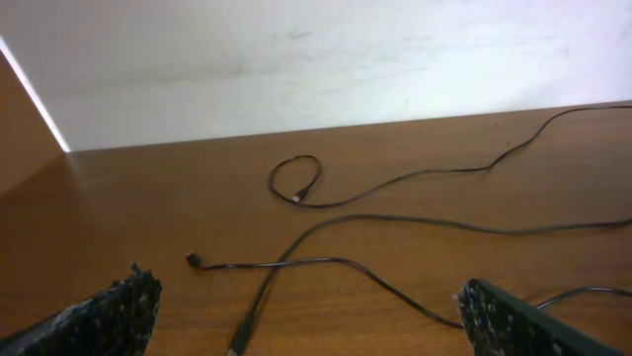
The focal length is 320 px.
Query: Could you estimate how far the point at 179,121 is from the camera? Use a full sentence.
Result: The distance from the camera to the point at 179,121 is 62.9 cm.
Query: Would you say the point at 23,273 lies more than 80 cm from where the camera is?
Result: nope
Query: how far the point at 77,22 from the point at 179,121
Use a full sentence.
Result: As the crow flies, the point at 77,22 to the point at 179,121 is 22.3 cm.
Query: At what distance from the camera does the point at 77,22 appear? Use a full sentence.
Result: The estimated depth of the point at 77,22 from the camera is 53.9 cm.
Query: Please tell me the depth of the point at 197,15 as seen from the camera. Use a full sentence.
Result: As far as I can tell, the point at 197,15 is 53.0 cm from the camera.
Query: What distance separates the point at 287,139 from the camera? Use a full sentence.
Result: The image puts the point at 287,139 at a depth of 59.3 cm.
